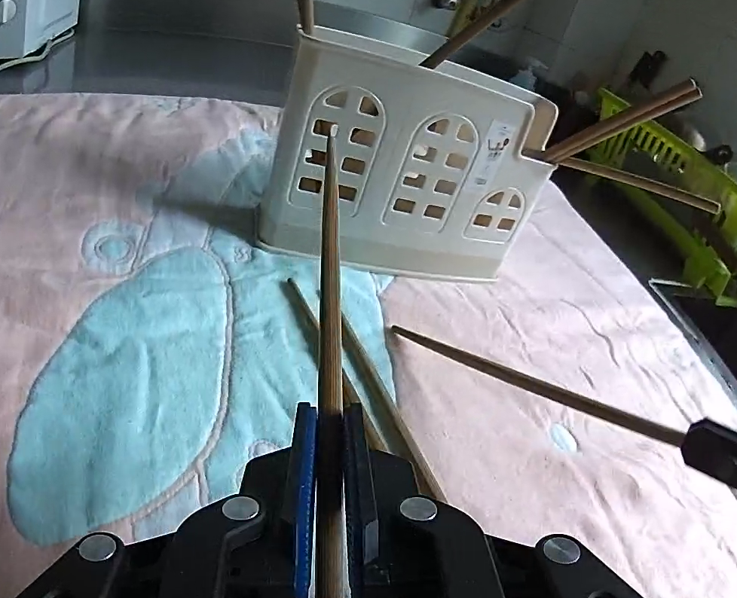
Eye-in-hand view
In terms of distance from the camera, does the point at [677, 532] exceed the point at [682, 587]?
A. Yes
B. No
A

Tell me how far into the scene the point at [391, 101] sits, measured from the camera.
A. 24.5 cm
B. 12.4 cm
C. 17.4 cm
A

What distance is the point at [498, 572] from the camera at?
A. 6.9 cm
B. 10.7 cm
A

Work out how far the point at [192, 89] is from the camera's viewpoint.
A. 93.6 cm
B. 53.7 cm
B

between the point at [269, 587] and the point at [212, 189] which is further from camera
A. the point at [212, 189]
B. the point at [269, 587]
A

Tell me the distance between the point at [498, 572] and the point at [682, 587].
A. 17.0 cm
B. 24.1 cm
B

